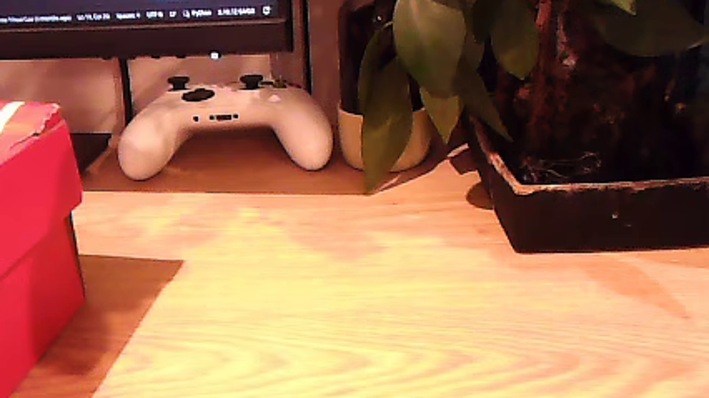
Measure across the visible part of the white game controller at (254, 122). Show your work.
True span: about 14.8 cm
Opposite edges: (123, 130), (325, 118)
Apparent span = sqrt((325 - 123)^2 + (130 - 118)^2) = 202 px
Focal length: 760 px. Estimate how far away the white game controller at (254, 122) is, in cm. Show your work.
Distance = focal length * true span / apparent span = 760 * 14.8 / 202 = 55.7 cm
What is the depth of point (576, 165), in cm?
47.2
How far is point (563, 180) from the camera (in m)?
0.46
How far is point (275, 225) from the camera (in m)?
0.48
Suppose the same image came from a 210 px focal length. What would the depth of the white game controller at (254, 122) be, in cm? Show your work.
Distance = focal length * true span / apparent span = 210 * 14.8 / 202 = 15.4 cm
